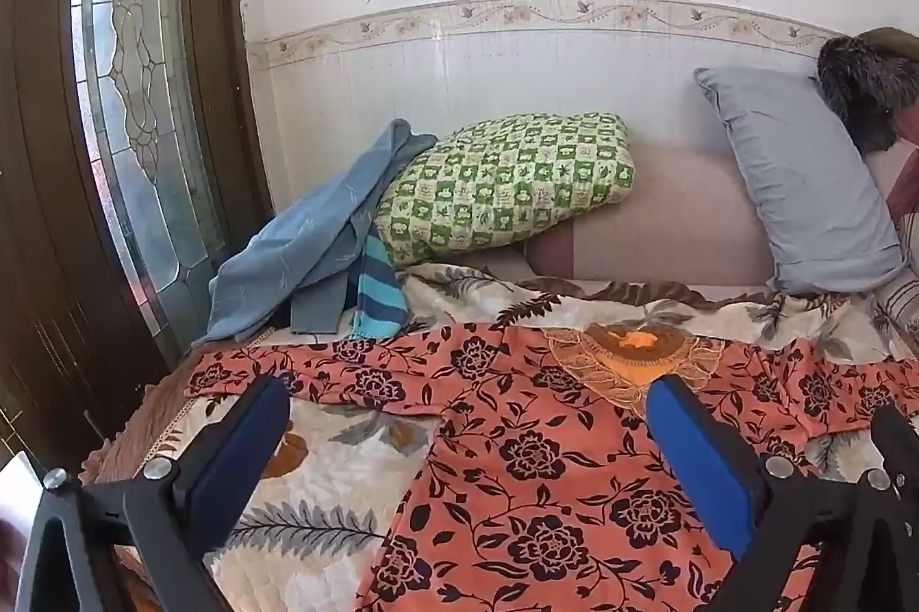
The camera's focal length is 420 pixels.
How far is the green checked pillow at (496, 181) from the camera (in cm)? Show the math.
Physical size: about 49.5 cm
Edge pixels: (377, 208), (629, 153)
Size in the image = sqrt((629 - 377)^2 + (208 - 153)^2) = 258 px
Depth = focal length * physical size / size in the image = 420 * 49.5 / 258 = 80.6 cm
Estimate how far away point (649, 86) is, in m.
0.942
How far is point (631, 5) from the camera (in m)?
0.863
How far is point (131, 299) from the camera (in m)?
0.766
